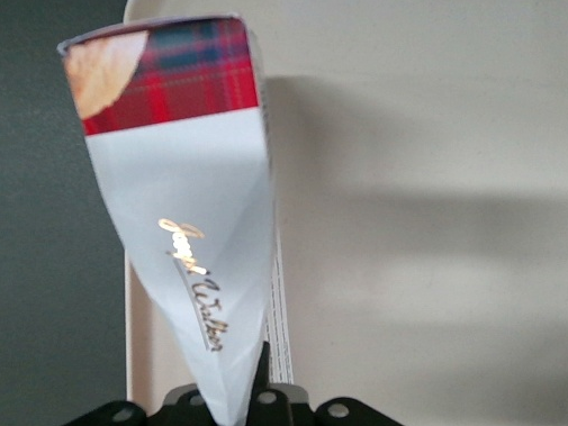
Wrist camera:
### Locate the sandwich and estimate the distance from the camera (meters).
Can't see any sandwich.

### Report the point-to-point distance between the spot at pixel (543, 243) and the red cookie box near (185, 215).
Around 0.181 metres.

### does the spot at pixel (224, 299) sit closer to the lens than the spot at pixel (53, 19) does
Yes.

